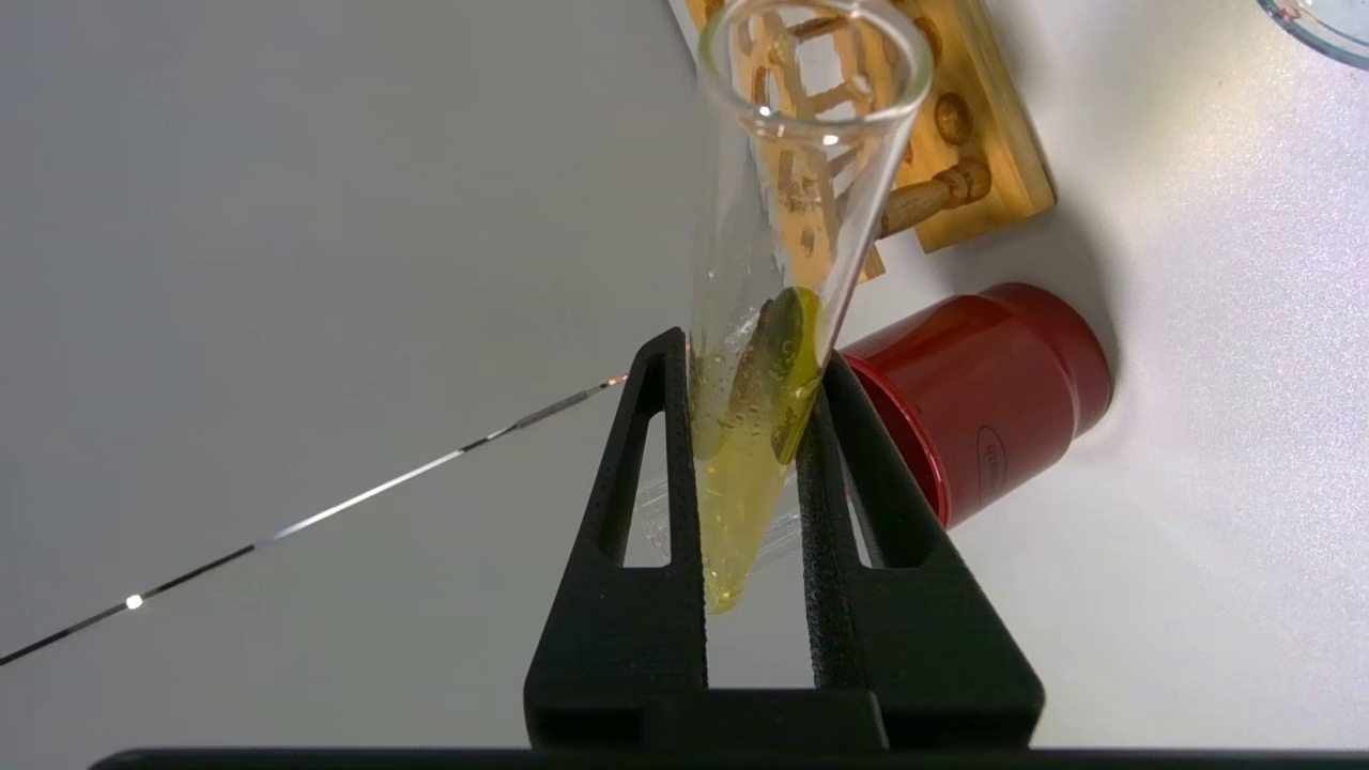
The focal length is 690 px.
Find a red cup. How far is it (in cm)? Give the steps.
Location: (986, 378)
Edge pixels: (943, 301), (1041, 469)
Size in the image = sqrt((1041 - 943)**2 + (469 - 301)**2) = 194 px
Actual size ~ 7.4 cm
Distance from the camera = focal length * actual size / size in the image = 690 * 7.4 / 194 = 26.3 cm
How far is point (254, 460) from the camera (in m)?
0.370
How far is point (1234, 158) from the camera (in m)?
0.194
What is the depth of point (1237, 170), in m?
0.195
